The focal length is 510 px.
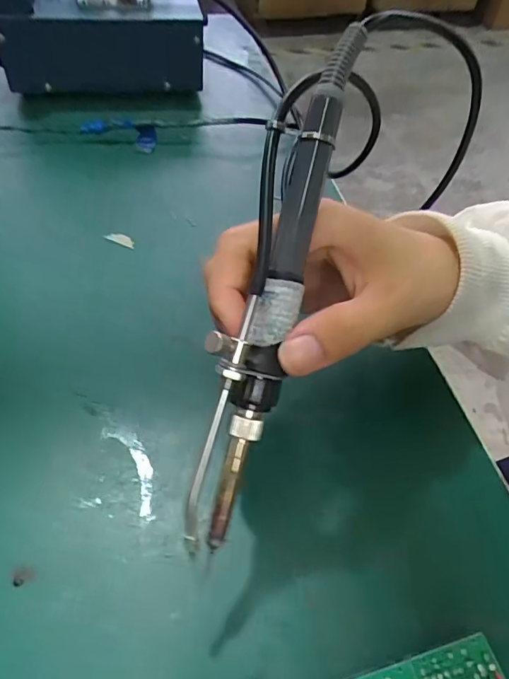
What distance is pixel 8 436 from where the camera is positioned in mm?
268

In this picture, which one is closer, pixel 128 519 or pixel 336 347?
pixel 336 347

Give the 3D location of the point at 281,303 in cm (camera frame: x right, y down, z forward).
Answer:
(1.0, -1.3, 18.4)

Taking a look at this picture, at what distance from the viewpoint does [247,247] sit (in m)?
0.20

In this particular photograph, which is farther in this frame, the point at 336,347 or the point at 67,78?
the point at 67,78

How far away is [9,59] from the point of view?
0.46 meters

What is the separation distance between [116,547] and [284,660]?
0.09 m

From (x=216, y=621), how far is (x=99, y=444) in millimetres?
105

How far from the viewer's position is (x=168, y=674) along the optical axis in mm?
208

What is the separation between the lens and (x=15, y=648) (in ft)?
0.69

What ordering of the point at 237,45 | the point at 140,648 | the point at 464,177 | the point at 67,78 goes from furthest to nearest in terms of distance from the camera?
1. the point at 464,177
2. the point at 237,45
3. the point at 67,78
4. the point at 140,648

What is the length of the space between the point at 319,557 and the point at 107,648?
0.10m

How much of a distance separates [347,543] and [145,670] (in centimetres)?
10.4

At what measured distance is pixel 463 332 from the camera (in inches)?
9.65

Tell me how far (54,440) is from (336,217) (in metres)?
0.18

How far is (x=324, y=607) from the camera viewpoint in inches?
8.97

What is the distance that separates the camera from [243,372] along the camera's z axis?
0.17m

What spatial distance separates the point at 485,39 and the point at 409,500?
1634 mm

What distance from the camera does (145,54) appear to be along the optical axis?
0.41 metres

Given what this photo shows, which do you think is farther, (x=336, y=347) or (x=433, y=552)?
(x=433, y=552)

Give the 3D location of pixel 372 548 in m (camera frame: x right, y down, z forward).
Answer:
(0.057, 0.101, 0.246)

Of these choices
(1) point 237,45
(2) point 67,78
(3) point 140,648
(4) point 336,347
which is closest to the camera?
(4) point 336,347

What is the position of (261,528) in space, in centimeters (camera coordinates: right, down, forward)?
(0.3, 9.1, 24.3)
